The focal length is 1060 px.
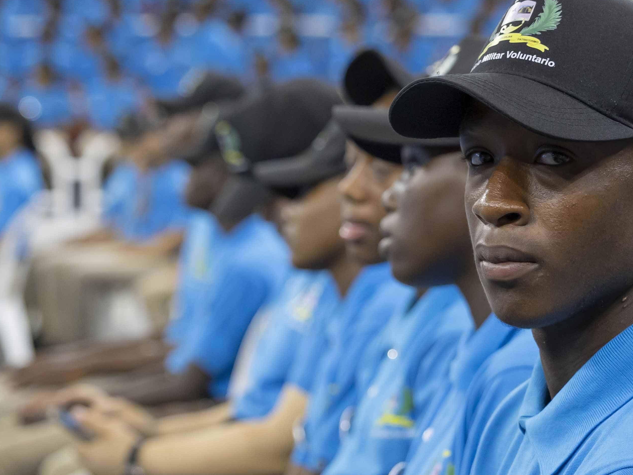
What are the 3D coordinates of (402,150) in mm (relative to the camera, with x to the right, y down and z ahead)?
(132, -132, 1621)

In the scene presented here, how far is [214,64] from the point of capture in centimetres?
1006

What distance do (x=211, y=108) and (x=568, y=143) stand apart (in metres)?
3.34

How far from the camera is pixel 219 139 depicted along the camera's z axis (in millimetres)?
3223

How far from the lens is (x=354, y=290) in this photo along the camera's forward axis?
6.86ft

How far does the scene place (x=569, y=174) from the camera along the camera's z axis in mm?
949

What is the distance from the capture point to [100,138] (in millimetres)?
8069

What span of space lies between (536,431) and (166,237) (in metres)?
4.80

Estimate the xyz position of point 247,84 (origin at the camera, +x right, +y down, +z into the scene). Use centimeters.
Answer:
(-56, -125, 869)

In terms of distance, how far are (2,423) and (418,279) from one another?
7.31 feet

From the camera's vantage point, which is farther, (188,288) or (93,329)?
(93,329)

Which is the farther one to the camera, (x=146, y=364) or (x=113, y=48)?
(x=113, y=48)

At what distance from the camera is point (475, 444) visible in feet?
4.22

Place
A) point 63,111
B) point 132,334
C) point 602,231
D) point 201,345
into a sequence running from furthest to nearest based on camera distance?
point 63,111 > point 132,334 > point 201,345 > point 602,231

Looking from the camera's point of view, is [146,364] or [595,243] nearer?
[595,243]

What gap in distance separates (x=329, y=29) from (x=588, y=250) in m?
9.21

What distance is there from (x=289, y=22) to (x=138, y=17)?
217 centimetres

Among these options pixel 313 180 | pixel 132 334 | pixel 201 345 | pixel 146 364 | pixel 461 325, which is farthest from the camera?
pixel 132 334

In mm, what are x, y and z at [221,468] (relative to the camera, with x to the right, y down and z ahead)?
(-214, 520, 2401)

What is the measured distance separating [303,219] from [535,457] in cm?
129

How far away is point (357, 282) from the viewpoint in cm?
210

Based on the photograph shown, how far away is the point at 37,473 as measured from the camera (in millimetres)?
3106

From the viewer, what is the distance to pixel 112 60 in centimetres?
1025
